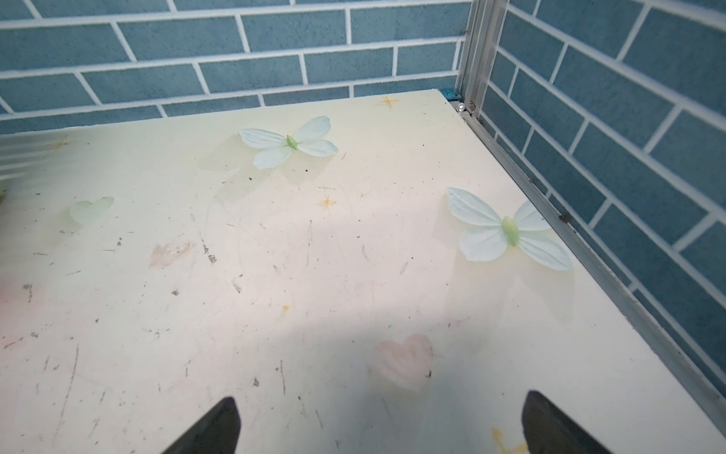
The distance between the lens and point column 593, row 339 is 0.17 meters.
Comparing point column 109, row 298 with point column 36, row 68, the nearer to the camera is point column 109, row 298.
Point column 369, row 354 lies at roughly 0.17 meters from the camera.
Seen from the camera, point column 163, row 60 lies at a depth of 0.36 meters.
